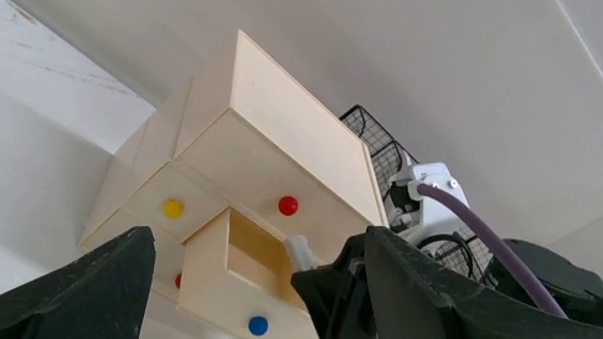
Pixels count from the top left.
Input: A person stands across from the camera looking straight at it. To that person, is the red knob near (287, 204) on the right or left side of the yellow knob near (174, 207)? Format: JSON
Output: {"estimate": "left"}
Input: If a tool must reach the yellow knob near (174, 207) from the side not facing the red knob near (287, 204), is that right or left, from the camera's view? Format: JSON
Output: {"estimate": "left"}
